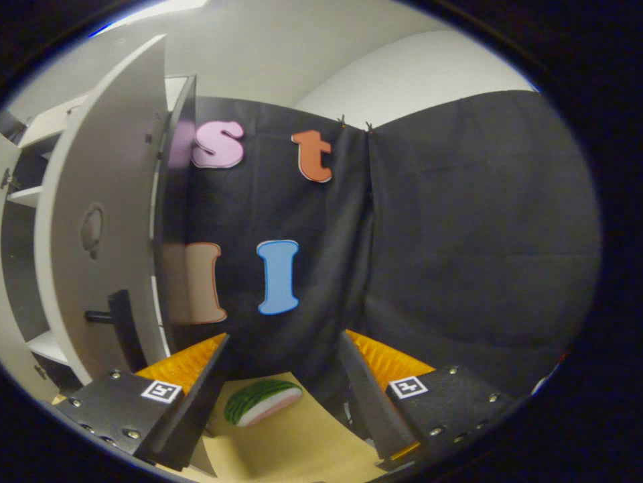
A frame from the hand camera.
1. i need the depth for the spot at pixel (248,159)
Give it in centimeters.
It's roughly 73.0 centimeters from the lens.
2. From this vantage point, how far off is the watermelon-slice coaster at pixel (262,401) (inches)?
It's roughly 18.5 inches from the lens.
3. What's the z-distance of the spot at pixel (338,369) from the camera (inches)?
36.7 inches or so.
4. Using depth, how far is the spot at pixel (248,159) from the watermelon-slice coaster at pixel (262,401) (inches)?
Approximately 38.1 inches.
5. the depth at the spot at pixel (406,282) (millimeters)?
Approximately 852 millimeters.
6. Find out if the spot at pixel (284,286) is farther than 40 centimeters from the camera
Yes.
